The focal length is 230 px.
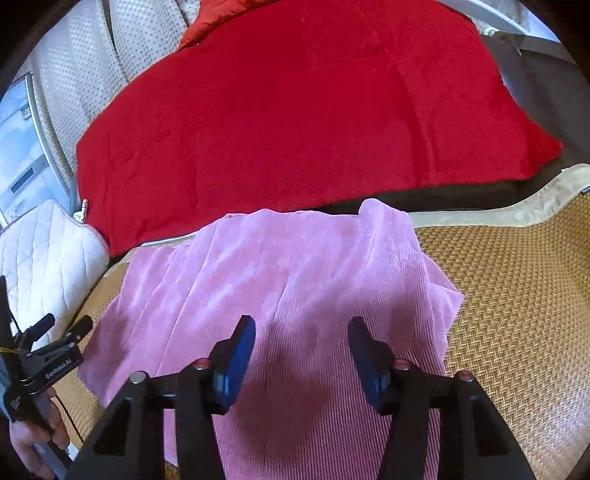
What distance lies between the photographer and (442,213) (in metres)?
0.29

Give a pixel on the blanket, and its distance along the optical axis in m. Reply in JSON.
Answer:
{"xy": [295, 110], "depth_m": 0.332}

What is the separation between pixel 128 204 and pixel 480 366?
71.3 centimetres

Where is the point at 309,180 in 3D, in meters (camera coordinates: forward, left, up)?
(0.348, -0.018, 0.126)

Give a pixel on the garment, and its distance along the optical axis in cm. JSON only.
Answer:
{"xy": [295, 281], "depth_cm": 19.7}

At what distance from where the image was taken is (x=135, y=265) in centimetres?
30.3

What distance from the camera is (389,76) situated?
0.27m

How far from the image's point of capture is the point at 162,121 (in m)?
0.40

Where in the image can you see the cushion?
(43, 251)

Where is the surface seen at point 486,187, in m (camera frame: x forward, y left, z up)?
(0.271, -0.317, 0.122)

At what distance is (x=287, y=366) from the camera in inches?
5.44

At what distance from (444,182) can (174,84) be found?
61.9 centimetres

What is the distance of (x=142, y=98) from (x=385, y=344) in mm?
737

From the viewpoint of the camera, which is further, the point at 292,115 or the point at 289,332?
the point at 292,115

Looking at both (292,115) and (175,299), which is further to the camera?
(292,115)

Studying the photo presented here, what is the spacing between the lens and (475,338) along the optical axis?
0.467 ft

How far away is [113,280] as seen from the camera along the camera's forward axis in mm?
369

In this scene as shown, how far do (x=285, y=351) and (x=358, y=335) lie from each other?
0.06m

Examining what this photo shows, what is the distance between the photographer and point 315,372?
133 mm

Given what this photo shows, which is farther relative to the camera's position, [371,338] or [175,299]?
[175,299]
